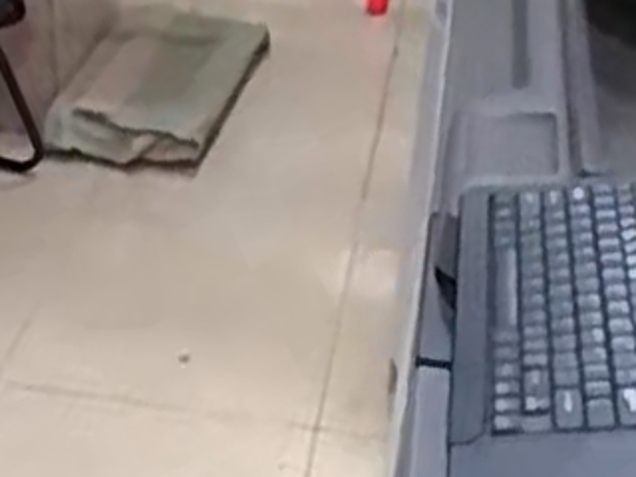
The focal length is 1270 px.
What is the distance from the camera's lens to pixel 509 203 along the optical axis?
85.1 centimetres

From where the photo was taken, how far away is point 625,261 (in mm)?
781

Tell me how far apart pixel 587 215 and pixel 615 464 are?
0.765ft

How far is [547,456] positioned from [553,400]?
3.8 centimetres

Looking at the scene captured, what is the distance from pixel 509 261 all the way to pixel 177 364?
1.979 m

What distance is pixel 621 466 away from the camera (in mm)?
634

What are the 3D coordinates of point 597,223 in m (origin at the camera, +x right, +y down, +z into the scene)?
(0.177, -0.009, 0.817)

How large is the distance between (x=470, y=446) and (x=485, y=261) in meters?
0.182

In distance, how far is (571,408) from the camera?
26.34 inches

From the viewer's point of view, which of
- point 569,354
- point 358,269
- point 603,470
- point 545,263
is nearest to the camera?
point 603,470

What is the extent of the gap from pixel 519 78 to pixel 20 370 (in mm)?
1864

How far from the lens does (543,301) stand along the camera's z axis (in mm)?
753

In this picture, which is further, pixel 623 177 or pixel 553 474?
pixel 623 177

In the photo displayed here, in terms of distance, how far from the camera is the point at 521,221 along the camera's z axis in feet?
2.721

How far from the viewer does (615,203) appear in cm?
83.6

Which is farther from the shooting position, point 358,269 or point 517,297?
point 358,269

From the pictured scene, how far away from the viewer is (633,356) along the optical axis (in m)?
0.692

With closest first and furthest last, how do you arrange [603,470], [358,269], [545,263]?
[603,470]
[545,263]
[358,269]

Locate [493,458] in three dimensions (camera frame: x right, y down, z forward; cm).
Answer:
(9.0, 11.2, 65.1)

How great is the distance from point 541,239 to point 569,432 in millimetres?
185

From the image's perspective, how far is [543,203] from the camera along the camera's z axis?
0.848 meters

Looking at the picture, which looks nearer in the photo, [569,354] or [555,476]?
[555,476]

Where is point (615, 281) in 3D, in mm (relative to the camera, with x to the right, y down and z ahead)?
(176, 25, 761)
